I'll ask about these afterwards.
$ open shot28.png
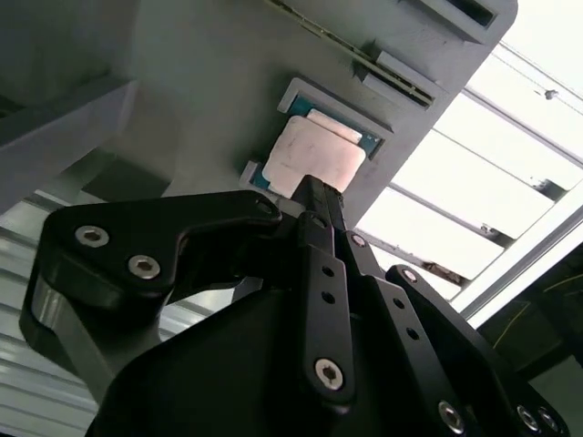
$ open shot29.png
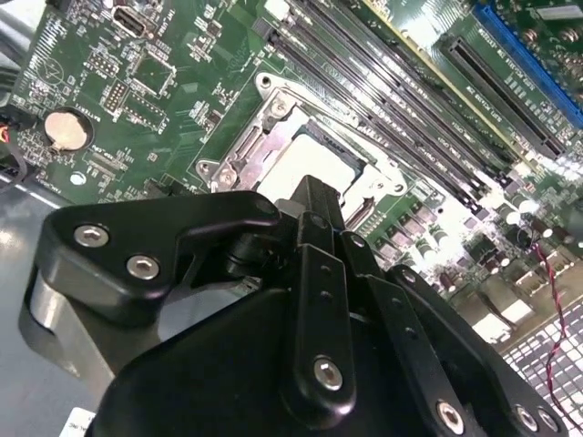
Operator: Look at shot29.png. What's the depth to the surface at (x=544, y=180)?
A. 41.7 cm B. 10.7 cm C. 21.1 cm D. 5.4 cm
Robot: C. 21.1 cm
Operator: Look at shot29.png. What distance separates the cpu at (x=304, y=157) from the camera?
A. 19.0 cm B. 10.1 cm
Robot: A. 19.0 cm
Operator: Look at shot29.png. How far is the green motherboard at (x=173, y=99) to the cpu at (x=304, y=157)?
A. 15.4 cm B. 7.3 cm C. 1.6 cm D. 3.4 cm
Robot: B. 7.3 cm
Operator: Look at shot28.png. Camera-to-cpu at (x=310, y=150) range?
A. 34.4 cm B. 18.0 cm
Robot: B. 18.0 cm
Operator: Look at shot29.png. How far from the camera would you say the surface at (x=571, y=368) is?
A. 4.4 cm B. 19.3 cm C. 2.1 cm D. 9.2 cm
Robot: B. 19.3 cm
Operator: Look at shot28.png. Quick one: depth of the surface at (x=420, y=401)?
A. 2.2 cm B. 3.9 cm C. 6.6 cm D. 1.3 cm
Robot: C. 6.6 cm
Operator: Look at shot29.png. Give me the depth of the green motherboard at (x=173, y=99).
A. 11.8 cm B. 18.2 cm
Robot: B. 18.2 cm
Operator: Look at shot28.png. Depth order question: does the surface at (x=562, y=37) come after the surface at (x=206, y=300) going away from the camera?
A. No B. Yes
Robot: A. No
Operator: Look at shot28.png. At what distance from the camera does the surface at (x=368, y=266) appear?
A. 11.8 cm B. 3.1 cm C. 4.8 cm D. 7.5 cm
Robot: A. 11.8 cm
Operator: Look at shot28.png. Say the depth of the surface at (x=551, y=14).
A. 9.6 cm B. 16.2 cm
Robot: B. 16.2 cm
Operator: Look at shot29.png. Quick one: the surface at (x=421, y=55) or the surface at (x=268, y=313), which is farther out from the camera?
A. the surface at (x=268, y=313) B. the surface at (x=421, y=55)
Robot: B. the surface at (x=421, y=55)
